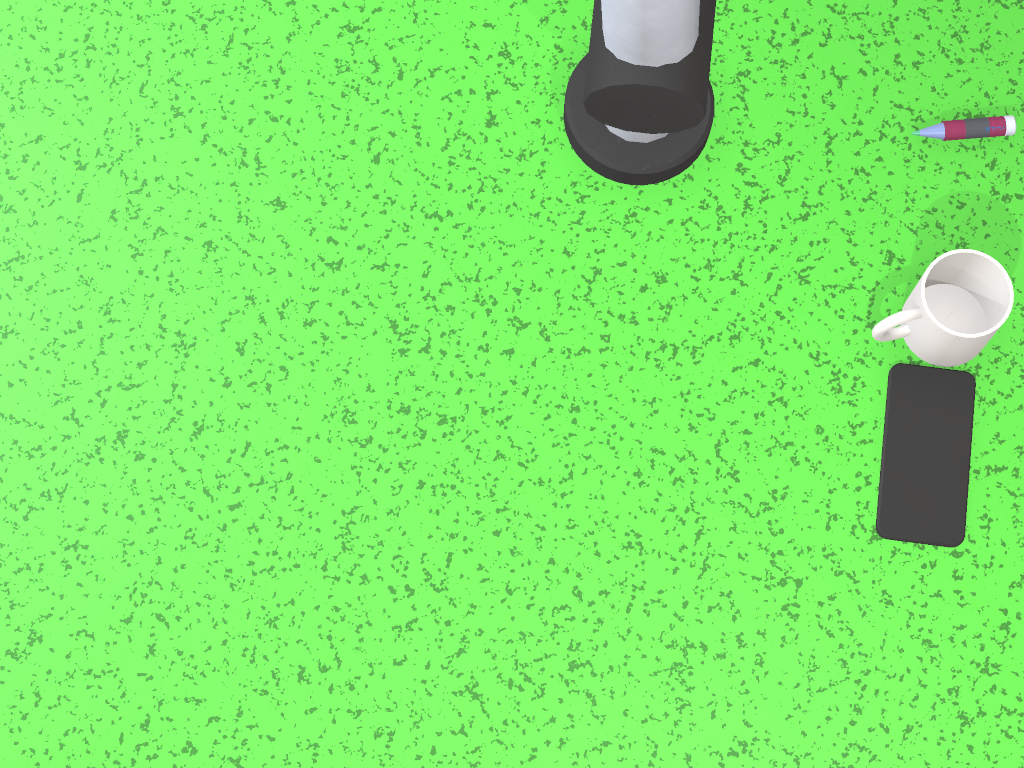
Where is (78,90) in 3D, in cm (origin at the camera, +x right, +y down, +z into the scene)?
(-38.0, -25.8, 185.1)

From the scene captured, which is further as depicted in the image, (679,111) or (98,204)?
(98,204)

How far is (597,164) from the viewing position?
181.6 centimetres

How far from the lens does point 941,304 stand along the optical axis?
71.17 inches

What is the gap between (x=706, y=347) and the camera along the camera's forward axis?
5.899ft

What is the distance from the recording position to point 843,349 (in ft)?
5.904

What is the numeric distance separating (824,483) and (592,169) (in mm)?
338

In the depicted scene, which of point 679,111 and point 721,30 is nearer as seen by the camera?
point 679,111

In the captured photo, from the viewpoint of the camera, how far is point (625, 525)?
1755 mm

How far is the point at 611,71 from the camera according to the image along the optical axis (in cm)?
166.6

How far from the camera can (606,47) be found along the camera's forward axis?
1.679 metres

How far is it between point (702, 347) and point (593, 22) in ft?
0.958

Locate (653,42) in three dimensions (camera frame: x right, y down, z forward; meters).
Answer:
(0.108, -0.262, 1.616)

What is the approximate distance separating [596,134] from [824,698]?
1.682 feet

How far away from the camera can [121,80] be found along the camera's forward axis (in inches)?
72.98

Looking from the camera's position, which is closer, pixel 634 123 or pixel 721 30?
pixel 634 123

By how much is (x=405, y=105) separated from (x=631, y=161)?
0.209m
